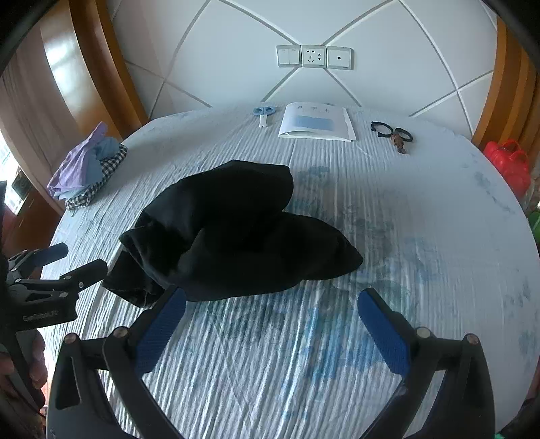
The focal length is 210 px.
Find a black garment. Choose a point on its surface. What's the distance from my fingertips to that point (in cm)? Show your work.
Where the fingertips would meet: pixel (270, 285), depth: about 12.9 cm
Black garment: pixel (216, 235), depth: about 20.6 cm
Forward = object depth - fingertip depth = 20.6 - 12.9 = 7.7 cm
Right of the fingertips: about -5.4 cm
Down from the fingertips: about -2.9 cm
Total distance = sqrt(forward^2 + right^2 + down^2) = sqrt(7.7^2 + (-5.4)^2 + (-2.9)^2) = 9.8 cm
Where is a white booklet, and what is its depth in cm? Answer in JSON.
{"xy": [304, 119], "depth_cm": 45.4}
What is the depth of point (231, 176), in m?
0.214
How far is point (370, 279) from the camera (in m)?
0.246
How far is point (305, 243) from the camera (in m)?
0.238
